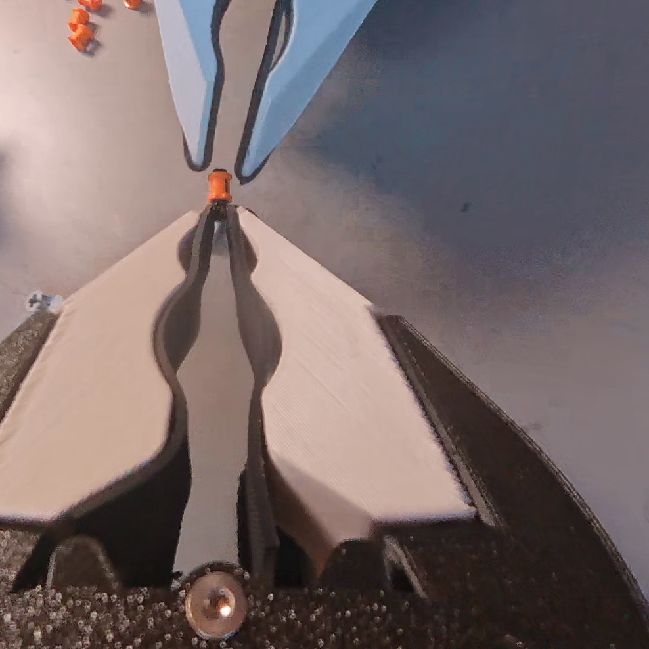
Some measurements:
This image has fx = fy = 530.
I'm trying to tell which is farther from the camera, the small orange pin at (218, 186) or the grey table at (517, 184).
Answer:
The grey table.
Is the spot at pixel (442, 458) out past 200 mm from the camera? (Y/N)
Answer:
N.
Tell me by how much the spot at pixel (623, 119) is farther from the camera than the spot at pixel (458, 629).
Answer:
Roughly 144 mm.
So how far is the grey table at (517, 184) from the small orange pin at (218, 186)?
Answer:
Roughly 106 mm.
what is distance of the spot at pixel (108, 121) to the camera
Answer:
Roughly 192 mm.
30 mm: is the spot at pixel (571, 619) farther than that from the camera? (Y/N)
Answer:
Y.
